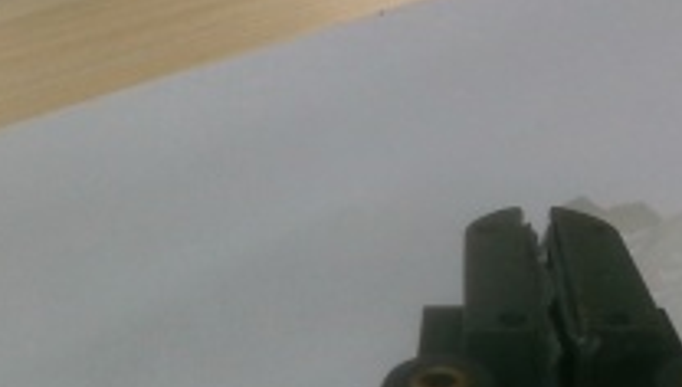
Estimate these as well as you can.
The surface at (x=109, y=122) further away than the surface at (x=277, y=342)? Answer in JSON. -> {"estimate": true}
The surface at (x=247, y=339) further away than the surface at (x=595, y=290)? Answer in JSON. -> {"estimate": true}
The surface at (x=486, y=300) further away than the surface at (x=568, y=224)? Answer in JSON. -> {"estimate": false}
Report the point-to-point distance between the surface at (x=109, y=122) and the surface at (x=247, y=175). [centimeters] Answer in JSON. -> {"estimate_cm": 5.7}
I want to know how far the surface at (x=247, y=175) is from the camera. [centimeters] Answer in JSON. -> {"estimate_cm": 24.7}
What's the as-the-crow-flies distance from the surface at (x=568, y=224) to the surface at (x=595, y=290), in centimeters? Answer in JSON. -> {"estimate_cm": 2.6}
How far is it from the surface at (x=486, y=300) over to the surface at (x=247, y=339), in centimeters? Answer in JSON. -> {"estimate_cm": 13.9}
